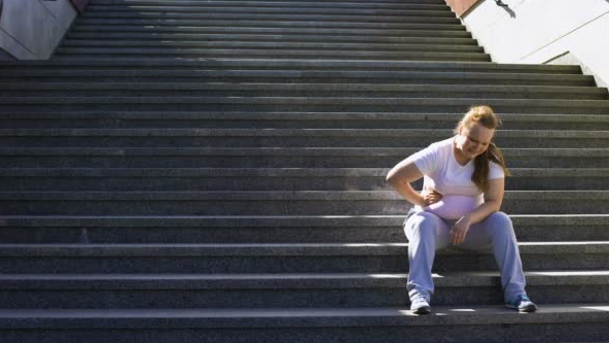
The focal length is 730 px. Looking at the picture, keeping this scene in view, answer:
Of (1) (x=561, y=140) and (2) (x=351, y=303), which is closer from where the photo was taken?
(2) (x=351, y=303)

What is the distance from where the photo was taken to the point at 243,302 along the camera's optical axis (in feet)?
11.4

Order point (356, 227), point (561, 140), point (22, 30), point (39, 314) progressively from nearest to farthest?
point (39, 314), point (356, 227), point (561, 140), point (22, 30)

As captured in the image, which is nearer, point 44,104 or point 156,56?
point 44,104

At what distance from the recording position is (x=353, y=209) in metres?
4.27

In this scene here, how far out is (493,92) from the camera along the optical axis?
5.94 metres

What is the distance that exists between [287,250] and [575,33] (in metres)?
4.19

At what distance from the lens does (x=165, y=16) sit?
877cm

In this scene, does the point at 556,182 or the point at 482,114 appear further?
the point at 556,182

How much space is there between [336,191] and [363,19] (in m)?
5.11

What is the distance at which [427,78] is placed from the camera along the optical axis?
6271 mm

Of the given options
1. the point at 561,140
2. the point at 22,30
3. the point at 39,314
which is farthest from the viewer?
the point at 22,30

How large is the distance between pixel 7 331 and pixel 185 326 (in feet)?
2.55

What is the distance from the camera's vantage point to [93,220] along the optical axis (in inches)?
155

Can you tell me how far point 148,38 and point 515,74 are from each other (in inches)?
161

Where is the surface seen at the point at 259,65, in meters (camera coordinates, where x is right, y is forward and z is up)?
(-0.39, 6.40, 0.93)

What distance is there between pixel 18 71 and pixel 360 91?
282cm

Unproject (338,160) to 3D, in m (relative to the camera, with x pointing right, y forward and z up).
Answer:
(0.23, 4.78, 0.07)

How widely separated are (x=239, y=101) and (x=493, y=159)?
8.09 ft

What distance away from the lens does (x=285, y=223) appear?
3.98 metres

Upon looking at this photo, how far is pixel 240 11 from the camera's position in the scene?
911 cm

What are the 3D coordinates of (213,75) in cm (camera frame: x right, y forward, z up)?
(-76, 602, 79)

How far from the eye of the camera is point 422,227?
343 centimetres
